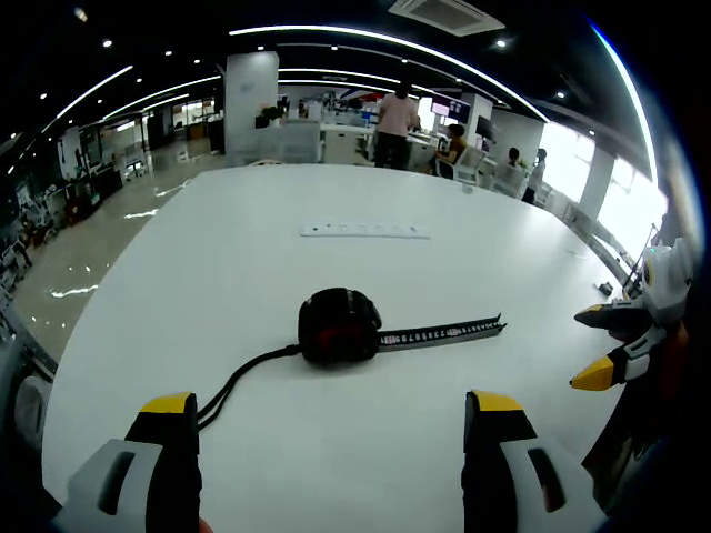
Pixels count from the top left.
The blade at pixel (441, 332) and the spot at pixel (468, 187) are 99 cm apart.
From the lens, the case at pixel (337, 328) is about 22 cm away.
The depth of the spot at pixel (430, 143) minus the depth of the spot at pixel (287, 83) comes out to -108 cm.
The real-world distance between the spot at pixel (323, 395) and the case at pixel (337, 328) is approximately 8 cm.
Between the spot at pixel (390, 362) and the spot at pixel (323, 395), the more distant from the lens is the spot at pixel (390, 362).
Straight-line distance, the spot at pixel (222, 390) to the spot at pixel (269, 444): 8 cm.
